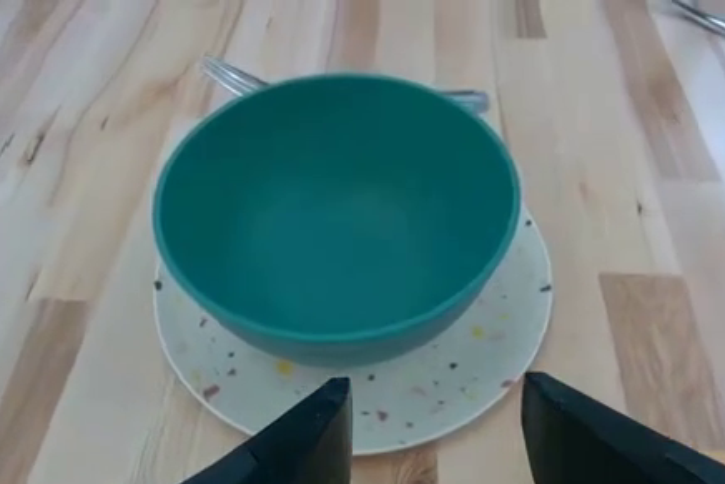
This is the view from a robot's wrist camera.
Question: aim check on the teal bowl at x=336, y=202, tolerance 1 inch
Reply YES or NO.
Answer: NO

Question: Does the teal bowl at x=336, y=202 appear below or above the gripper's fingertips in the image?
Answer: above

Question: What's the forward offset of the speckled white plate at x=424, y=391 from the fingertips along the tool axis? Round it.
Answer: approximately 5 inches

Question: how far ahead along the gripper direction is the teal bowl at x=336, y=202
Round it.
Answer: approximately 8 inches

